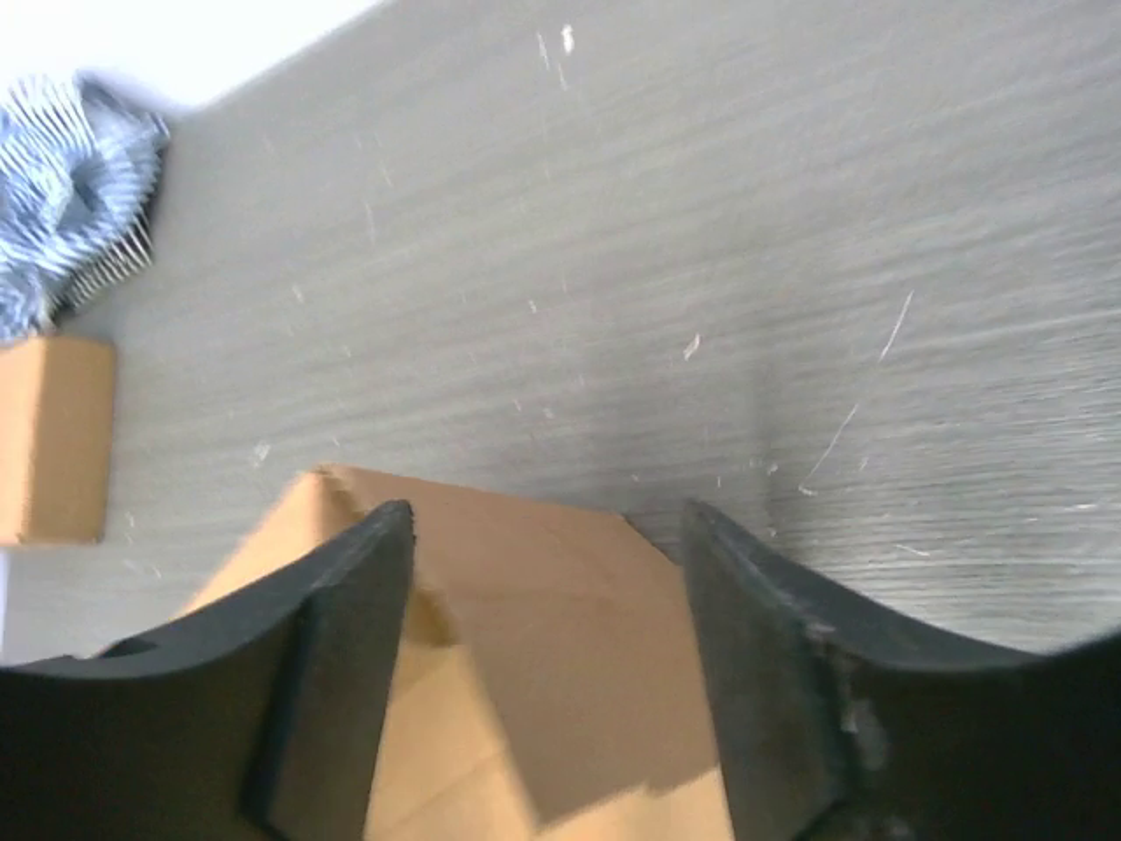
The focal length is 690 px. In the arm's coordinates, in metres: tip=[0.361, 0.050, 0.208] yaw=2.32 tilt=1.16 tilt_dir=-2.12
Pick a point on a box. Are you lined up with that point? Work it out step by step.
Box: at (547, 717)
Going straight down, the gripper lands at: (768, 543)
Gap right in the image ≈ -0.019 m
Gap up in the image ≈ -0.050 m
Image right, in the arm's axes = (cos(yaw), sin(yaw)) = (cos(2.32), sin(2.32)) = (-0.681, 0.732)
Image up, in the arm's axes = (-sin(yaw), cos(yaw)) = (-0.732, -0.681)
Move = gap right · image right + gap up · image up = -0.019 · (-0.681, 0.732) + (-0.050) · (-0.732, -0.681) = (0.050, 0.020) m
New position = tip + move = (0.361, 0.050) + (0.050, 0.020) = (0.411, 0.070) m
Distance to move = √(0.050² + 0.020²) = 0.054 m
Lined up (within 0.02 m)? 0.054 ≥ 0.02, so no
